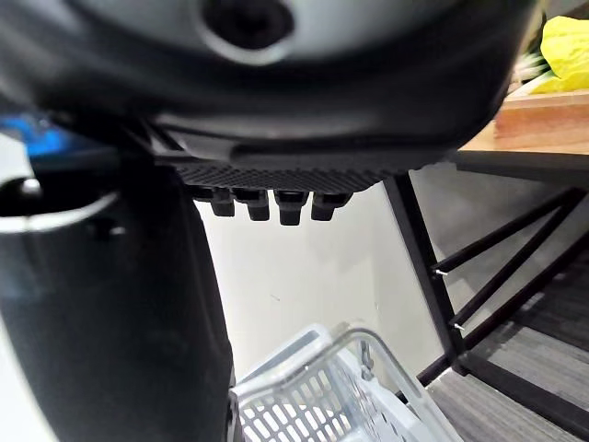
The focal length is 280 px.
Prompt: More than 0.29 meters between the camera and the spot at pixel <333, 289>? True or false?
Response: true

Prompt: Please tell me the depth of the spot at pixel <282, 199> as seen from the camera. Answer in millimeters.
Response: 122 millimeters

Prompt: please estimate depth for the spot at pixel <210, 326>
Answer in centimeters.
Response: 6.4 centimeters

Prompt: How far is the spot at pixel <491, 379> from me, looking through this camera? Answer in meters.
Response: 0.695 meters

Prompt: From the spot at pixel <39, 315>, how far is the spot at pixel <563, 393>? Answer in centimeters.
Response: 90.2 centimeters

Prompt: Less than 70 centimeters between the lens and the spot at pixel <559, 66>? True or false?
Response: true

